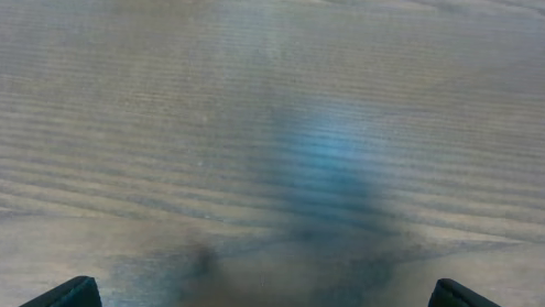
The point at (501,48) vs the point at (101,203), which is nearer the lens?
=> point at (101,203)
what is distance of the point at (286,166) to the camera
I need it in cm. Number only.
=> 20.4
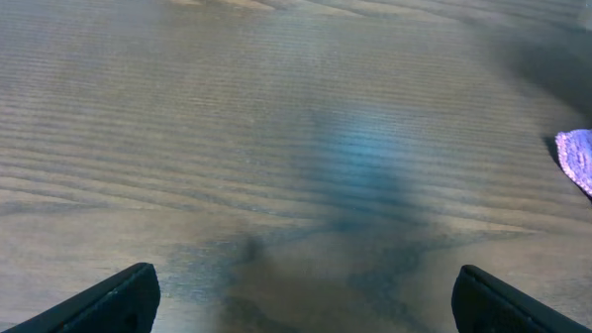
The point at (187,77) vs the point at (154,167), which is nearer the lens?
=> point at (154,167)
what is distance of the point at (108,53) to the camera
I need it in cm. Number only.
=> 24.0
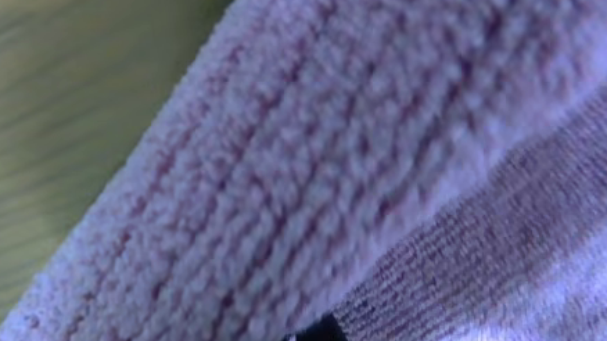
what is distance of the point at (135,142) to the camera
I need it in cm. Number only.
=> 9.2
